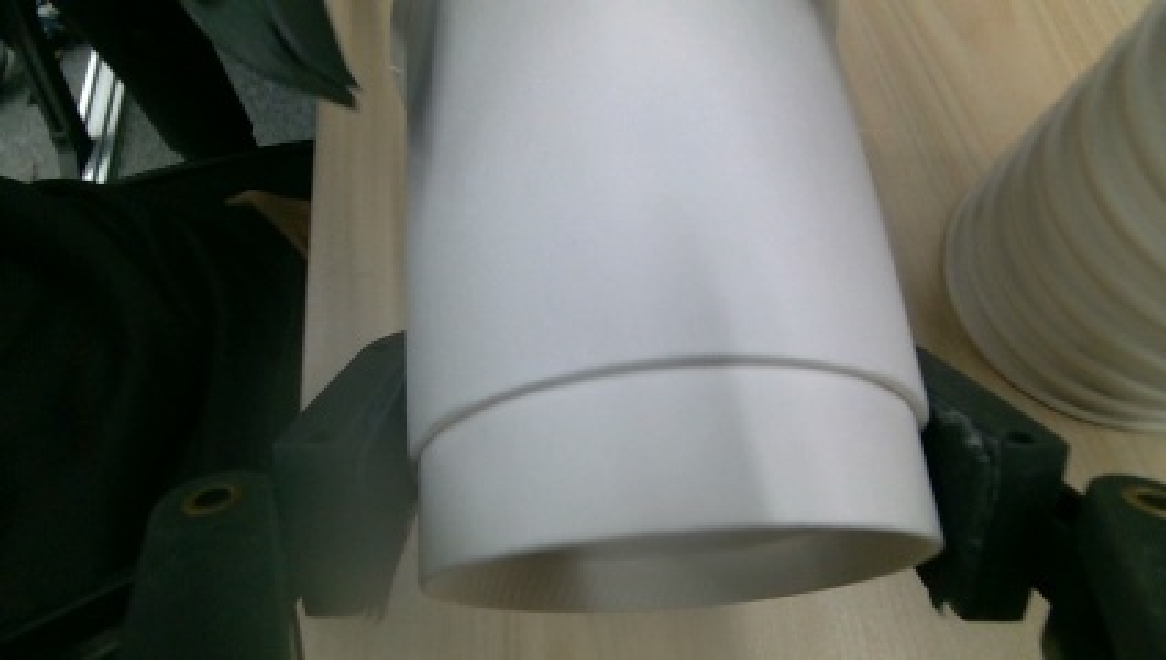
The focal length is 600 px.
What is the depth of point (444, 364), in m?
0.065
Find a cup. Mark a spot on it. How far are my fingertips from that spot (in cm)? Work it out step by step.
Where the fingertips would meet: pixel (629, 364), depth ≈ 11.2 cm
Cup: pixel (661, 317), depth ≈ 5.7 cm
Forward = object depth − fingertip depth = 5.7 − 11.2 = -5.5 cm
Right of the fingertips ≈ -0.1 cm
Down from the fingertips ≈ -0.8 cm
Total distance = √(forward² + right² + down²) = √((-5.5)² + (-0.1)² + (-0.8)²) = 5.6 cm
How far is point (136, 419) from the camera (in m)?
0.205
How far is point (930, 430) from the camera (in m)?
0.072
